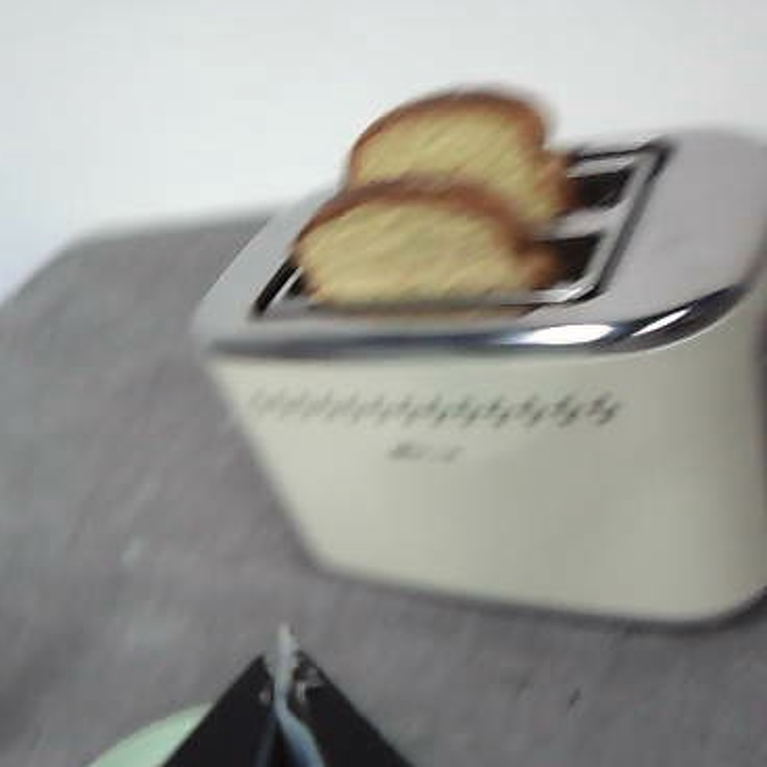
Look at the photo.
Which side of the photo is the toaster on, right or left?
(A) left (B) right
(B)
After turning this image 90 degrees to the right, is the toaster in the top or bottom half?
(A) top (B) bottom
(B)
